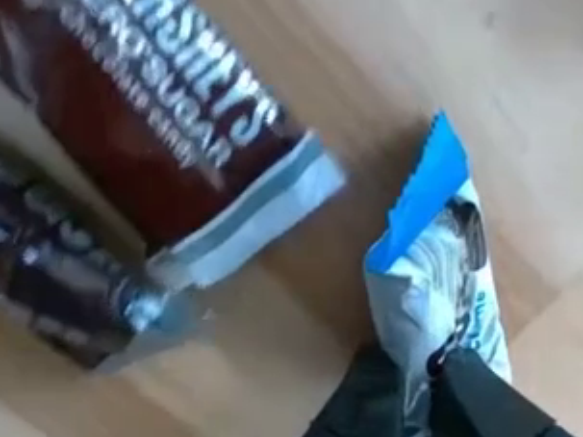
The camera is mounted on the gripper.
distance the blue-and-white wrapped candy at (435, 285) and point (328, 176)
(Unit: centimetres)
2.4 cm.
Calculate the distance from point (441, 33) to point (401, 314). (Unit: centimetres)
4.5 cm.
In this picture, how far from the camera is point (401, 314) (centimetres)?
9.6 cm.
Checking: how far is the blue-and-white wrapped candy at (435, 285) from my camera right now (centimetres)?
9.6 cm.
